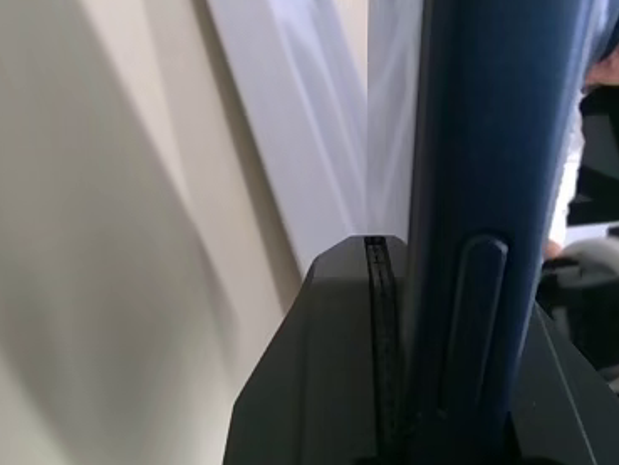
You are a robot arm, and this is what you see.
> Is the surface at (x=272, y=252) out past 100 millimeters from the camera?
yes
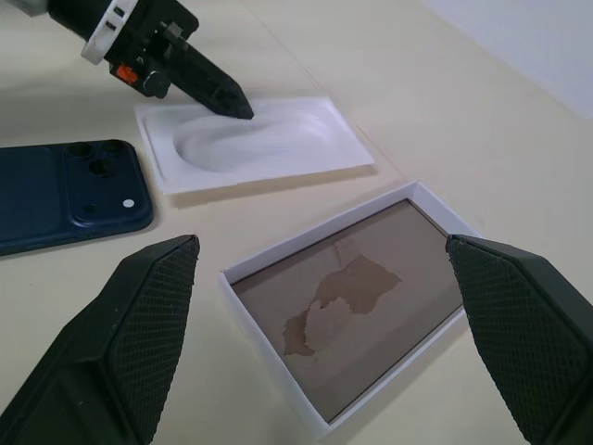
> Is the surface at (x=318, y=166) out past 100 millimeters from the camera?
yes
